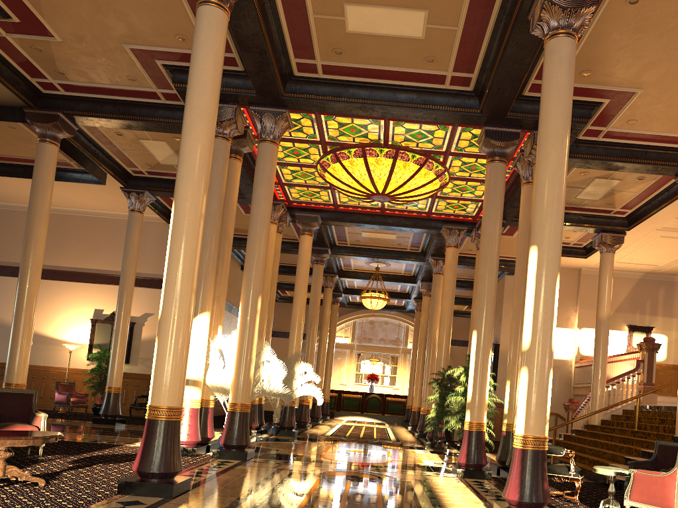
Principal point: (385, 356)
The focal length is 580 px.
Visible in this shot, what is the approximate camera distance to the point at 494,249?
9683mm

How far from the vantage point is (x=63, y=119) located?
10.6 m

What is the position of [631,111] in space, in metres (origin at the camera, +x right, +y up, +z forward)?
(4.02, 4.03, 9.47)

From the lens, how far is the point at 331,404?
2836cm

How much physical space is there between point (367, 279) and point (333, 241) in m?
4.74

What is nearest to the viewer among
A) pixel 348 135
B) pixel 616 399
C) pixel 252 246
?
pixel 252 246

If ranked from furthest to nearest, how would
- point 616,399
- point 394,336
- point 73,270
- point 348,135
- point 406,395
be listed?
point 394,336 > point 406,395 > point 73,270 > point 616,399 > point 348,135

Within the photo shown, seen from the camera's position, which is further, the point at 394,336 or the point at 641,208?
the point at 394,336

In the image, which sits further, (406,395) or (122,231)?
(406,395)

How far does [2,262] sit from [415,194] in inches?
537

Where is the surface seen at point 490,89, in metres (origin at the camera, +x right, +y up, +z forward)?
(1.54, 3.99, 8.60)

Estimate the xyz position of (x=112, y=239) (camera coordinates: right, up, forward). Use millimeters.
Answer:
(-8562, 3683, 18047)

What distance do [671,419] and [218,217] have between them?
9.66m

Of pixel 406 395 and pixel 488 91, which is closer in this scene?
pixel 488 91

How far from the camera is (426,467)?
33.9ft

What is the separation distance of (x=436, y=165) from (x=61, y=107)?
716 centimetres

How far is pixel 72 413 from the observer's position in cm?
1683

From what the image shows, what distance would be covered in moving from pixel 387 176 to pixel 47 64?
6.23 m

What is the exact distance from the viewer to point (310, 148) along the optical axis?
11.9 m

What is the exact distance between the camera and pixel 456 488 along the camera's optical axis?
8.14m

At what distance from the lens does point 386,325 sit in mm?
31562

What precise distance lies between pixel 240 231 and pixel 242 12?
1190 cm

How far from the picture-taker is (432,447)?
14.9 meters
